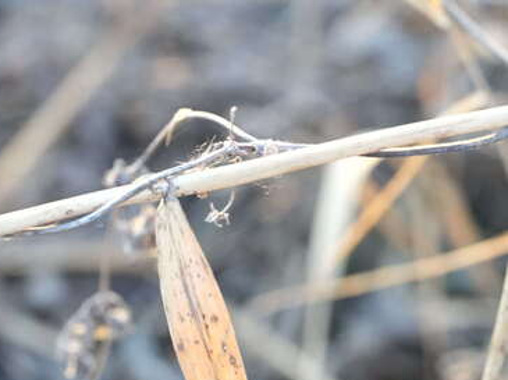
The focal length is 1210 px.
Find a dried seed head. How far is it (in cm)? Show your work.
Pixel: (91, 333)
Edge pixels: (64, 375), (118, 295)
Span in the image = sqrt((118 - 64)^2 + (375 - 295)^2) = 97 px
Physical span ≈ 2.2 cm
Depth = focal length * physical span / span in the image = 1210 * 2.2 / 97 = 27.4 cm
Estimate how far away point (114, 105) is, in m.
0.412
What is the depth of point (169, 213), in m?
0.207
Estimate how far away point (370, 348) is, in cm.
38.0
